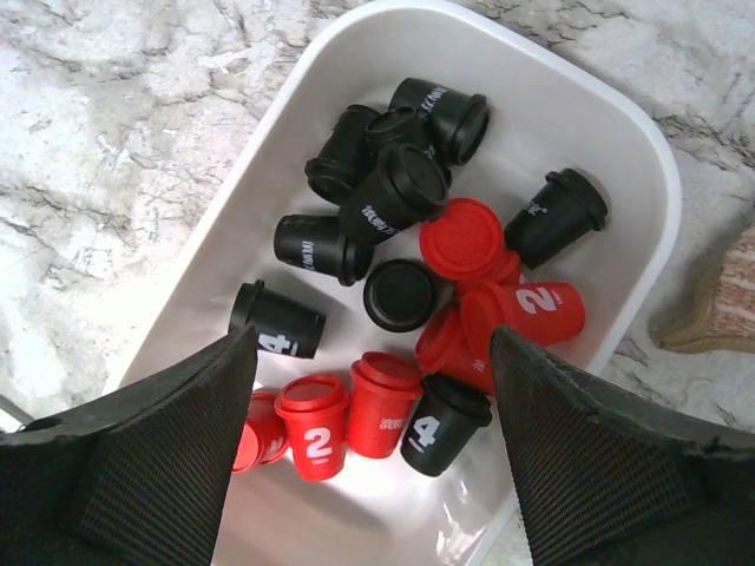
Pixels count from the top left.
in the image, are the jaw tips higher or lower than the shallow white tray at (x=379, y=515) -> higher
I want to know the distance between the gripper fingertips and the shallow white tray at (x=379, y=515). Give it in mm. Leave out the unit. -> 139
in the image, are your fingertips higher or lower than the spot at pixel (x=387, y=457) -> higher
